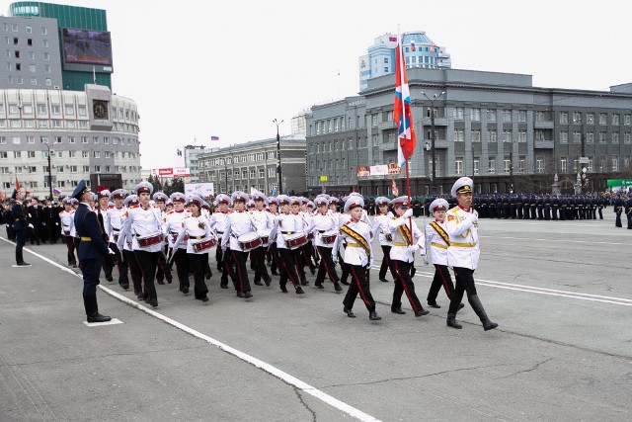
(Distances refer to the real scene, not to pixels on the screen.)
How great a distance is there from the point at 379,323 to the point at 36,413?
482 cm

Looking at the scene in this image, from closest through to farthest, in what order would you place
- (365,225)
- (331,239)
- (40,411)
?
1. (40,411)
2. (365,225)
3. (331,239)

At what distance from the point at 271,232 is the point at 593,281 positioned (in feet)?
21.4

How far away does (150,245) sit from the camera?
34.7 feet

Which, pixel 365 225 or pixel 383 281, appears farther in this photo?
pixel 383 281

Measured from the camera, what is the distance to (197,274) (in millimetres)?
10820

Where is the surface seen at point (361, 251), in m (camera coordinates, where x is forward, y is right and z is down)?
(9.13, 0.70, 0.61)

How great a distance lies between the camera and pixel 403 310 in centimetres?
953

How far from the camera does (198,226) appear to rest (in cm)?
1126

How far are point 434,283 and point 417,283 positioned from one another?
8.87 feet

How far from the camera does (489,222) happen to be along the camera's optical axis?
3341 cm

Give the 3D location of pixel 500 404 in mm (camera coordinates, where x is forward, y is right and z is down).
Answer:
(5289, 1619, 1702)

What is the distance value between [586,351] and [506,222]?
26.7 meters

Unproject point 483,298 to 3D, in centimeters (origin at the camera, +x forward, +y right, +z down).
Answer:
(1032, 287, 151)

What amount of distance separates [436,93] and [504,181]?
49.2 ft

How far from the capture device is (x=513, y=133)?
254 ft

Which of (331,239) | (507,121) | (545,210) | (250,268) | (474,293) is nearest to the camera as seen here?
(474,293)

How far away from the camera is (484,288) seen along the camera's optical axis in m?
11.4

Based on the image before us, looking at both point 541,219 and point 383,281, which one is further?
point 541,219

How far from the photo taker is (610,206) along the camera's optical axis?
183 feet

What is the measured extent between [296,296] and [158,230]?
2.81 meters

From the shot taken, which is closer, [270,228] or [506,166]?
[270,228]

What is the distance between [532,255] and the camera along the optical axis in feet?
55.1
